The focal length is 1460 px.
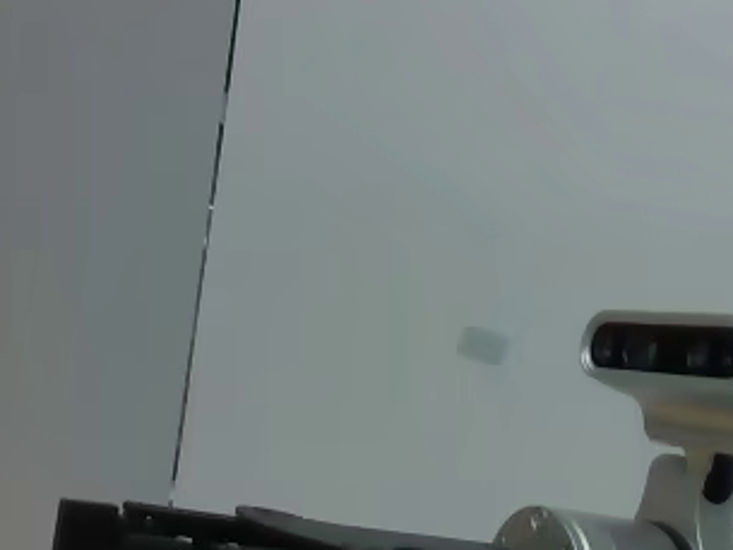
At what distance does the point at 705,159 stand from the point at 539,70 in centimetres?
11.7

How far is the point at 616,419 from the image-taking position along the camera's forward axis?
899mm

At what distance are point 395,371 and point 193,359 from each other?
14.1 centimetres

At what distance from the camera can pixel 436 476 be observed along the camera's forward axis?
0.926m

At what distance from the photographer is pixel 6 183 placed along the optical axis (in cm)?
77.2

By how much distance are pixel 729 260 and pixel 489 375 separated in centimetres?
15.9

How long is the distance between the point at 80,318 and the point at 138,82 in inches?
5.87

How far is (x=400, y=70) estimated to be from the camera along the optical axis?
960mm

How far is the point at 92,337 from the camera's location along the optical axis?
2.840 ft

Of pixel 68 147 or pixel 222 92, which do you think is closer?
pixel 68 147

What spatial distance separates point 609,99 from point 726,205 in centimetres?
9.7

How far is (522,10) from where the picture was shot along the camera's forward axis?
94.1 centimetres

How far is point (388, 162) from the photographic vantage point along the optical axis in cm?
95.6

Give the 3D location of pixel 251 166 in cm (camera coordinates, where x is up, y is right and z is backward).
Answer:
(7.2, -7.7, -98.2)

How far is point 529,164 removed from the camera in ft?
3.050

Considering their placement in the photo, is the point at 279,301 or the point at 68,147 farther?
the point at 279,301

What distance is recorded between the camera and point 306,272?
964 mm

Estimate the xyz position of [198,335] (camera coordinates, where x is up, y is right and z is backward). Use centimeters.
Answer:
(-4.0, -11.3, -98.2)

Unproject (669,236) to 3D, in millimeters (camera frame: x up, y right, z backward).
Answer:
(23, 182, -901)

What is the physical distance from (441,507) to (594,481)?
9.8cm
